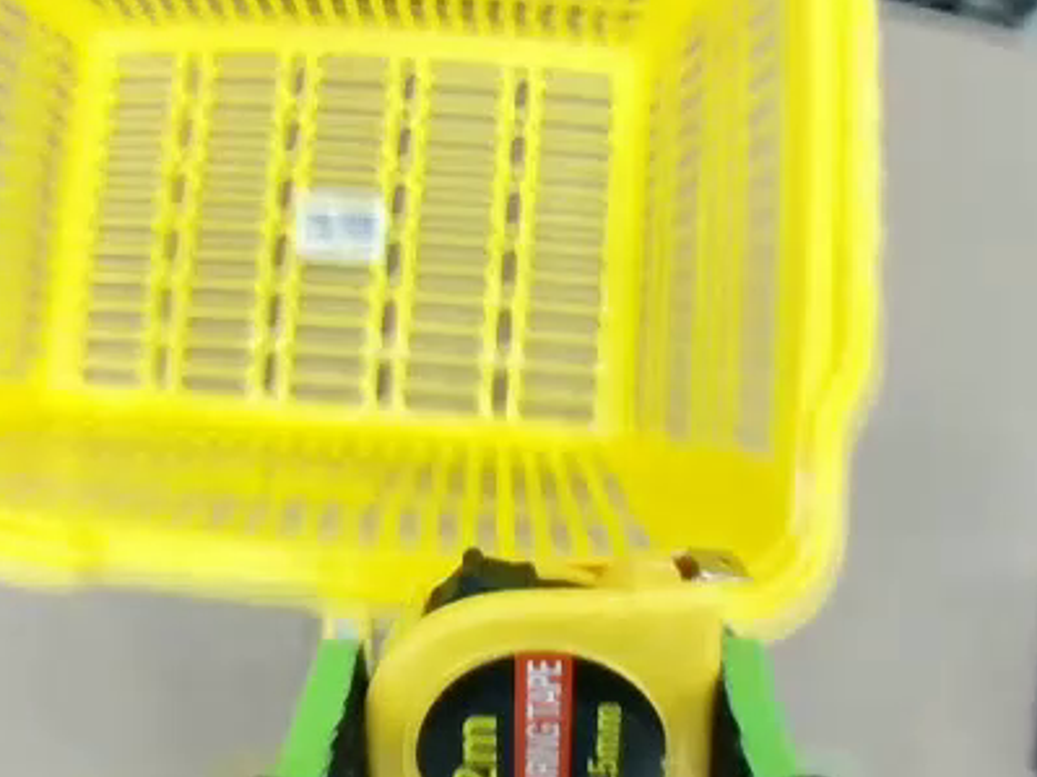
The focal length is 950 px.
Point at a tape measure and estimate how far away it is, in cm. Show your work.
Location: (534, 731)
Edges: (366, 716), (709, 734)
Span in the image = sqrt((709 - 366)**2 + (734 - 716)**2) = 343 px
Real span ~ 4.8 cm
Distance = focal length * real span / span in the image = 950 * 4.8 / 343 = 13.3 cm
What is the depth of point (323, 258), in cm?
42.8
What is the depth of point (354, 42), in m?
0.428
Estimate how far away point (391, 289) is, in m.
0.430
